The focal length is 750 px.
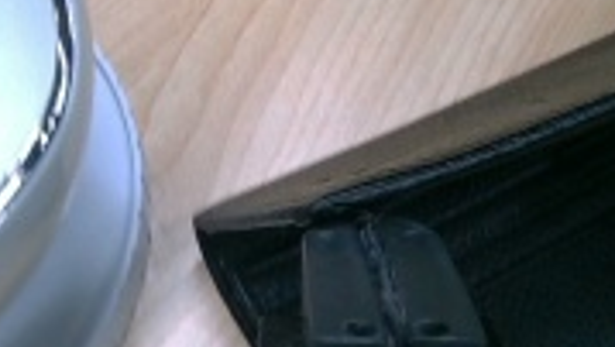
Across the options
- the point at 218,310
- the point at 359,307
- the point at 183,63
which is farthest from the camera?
the point at 183,63

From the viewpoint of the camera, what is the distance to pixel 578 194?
0.197 meters

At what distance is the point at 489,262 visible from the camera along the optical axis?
0.608 feet

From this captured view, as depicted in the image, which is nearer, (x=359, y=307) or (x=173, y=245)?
(x=359, y=307)

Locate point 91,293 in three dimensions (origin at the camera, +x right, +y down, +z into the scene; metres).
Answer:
(-0.050, 0.028, 0.168)

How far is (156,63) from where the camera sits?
0.219m

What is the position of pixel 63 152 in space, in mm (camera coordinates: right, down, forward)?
(-41, -3, 126)

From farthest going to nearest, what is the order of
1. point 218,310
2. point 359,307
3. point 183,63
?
point 183,63, point 218,310, point 359,307

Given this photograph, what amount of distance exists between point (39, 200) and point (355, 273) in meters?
0.059

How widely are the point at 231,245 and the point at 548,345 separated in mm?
79

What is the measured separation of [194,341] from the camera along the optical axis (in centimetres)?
17.8

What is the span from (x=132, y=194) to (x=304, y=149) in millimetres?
51

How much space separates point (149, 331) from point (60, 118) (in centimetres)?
7.1

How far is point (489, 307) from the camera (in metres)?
0.180

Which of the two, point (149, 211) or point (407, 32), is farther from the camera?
point (407, 32)

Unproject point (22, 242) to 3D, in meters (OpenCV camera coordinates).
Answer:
(-0.047, 0.011, 0.122)

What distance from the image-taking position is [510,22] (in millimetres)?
241

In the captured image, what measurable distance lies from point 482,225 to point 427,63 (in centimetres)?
6.1

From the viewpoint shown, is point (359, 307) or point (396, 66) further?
point (396, 66)

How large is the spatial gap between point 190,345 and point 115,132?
0.189 feet

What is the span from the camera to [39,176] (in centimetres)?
11.9

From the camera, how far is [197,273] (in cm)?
18.7

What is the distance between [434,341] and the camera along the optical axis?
77 mm
